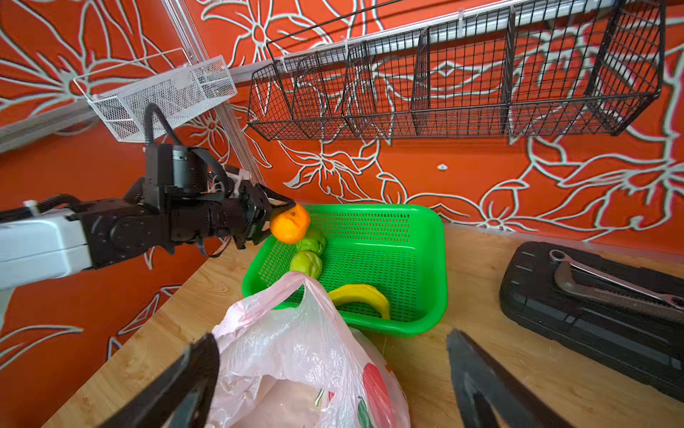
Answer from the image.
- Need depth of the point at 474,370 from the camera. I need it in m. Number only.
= 0.077
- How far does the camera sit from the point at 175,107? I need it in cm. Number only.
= 50.6
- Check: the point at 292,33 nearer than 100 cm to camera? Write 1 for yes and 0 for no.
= 1
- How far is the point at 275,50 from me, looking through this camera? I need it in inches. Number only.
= 21.9
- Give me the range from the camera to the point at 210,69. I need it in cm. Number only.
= 54.9
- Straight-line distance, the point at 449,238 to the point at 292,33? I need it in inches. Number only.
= 21.7
